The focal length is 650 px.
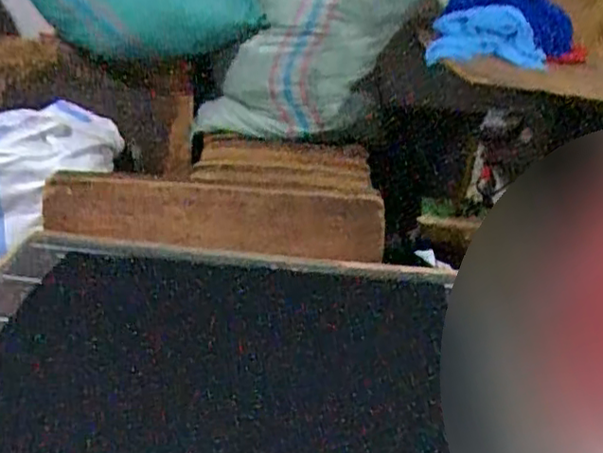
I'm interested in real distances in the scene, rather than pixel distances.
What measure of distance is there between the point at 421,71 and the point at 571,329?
32.58 inches

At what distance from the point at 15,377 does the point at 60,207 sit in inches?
30.20

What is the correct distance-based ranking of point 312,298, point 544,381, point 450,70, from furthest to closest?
point 544,381, point 450,70, point 312,298

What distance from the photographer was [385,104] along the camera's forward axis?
186.9 cm

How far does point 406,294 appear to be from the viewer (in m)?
1.080

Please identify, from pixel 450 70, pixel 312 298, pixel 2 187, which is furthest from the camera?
pixel 450 70

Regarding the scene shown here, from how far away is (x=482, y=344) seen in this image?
1976mm

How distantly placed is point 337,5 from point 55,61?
707 millimetres

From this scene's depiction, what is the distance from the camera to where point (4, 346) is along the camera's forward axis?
2.747ft

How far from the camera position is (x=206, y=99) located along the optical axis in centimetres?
180.7

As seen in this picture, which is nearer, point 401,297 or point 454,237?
point 401,297

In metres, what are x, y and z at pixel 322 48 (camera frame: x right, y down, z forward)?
(0.051, -0.435, 1.588)

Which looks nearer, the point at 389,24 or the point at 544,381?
the point at 389,24

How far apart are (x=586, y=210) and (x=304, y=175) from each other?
716 millimetres

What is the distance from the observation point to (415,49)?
5.815 feet

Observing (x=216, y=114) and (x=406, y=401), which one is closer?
(x=406, y=401)

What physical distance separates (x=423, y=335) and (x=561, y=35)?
1.071 meters

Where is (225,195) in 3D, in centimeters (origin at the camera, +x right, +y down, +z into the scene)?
(-18.7, -7.6, 159.8)

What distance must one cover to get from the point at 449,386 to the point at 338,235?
70.4 cm

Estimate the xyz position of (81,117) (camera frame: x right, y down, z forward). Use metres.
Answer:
(-0.602, -0.297, 1.768)

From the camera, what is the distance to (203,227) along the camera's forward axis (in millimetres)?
1539

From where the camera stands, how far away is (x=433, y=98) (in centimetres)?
177.9

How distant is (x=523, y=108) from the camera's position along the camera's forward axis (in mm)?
1681
